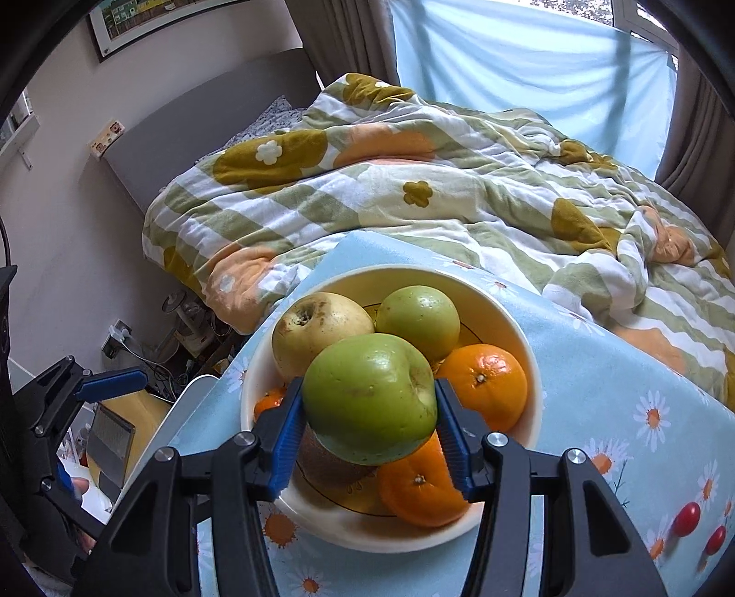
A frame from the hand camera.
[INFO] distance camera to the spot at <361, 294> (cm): 22.5
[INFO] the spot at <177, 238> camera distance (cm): 67.4
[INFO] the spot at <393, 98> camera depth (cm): 66.8
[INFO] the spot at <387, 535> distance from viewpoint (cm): 12.4
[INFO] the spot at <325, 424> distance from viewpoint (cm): 9.2
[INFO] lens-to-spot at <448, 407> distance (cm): 9.5
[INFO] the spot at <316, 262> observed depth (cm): 50.5
